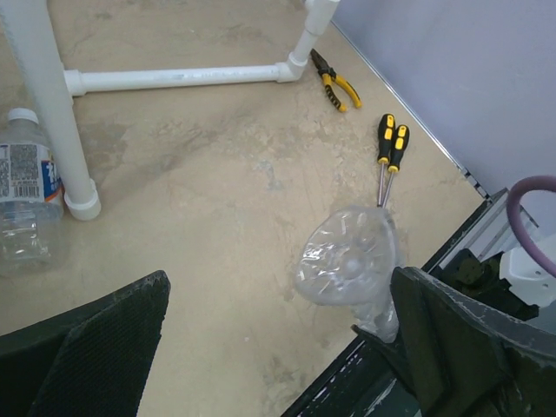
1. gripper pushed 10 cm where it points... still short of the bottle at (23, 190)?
Yep.
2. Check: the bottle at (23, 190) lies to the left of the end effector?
Yep.
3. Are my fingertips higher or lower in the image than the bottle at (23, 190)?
Lower.
